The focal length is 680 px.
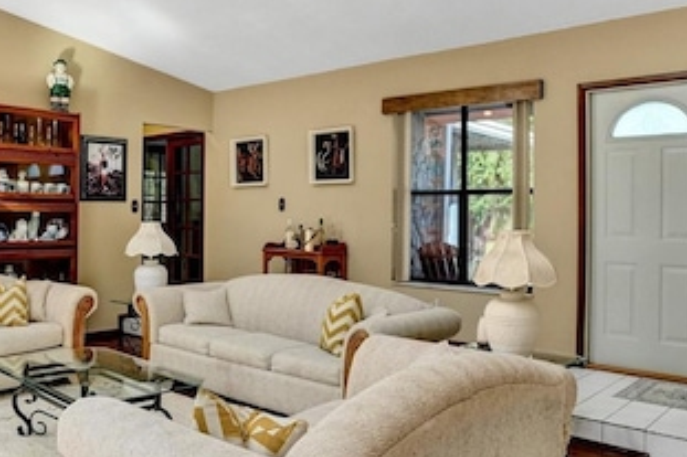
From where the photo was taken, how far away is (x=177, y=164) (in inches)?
300

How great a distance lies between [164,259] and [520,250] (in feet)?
16.4

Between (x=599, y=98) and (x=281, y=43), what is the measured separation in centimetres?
253

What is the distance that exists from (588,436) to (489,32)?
2.91 meters

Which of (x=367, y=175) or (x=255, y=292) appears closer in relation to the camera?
(x=255, y=292)

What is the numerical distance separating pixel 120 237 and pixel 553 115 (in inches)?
156

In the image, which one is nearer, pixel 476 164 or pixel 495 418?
pixel 495 418

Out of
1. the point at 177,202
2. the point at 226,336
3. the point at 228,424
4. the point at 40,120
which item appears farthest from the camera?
the point at 177,202

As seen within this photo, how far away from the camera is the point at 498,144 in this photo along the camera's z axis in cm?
560

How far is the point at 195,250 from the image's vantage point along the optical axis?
7.44 meters

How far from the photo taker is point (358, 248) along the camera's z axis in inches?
242

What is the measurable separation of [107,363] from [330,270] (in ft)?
9.19

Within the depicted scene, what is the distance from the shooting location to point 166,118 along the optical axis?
6.76 m

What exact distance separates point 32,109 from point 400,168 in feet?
10.7

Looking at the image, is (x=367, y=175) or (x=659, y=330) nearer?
(x=659, y=330)

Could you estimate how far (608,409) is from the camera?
4132 millimetres

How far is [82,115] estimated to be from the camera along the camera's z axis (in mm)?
6067

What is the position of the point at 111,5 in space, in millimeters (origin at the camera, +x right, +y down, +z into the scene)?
(-1883, -1815, 5198)

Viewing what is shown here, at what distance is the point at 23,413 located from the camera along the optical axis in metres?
3.65

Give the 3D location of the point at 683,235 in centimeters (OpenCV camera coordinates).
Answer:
(217, 3, 481)

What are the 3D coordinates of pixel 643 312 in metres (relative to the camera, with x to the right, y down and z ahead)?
(1.97, 0.55, 4.95)

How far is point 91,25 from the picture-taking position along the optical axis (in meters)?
5.67

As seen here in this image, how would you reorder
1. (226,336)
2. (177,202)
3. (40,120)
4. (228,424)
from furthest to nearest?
1. (177,202)
2. (40,120)
3. (226,336)
4. (228,424)
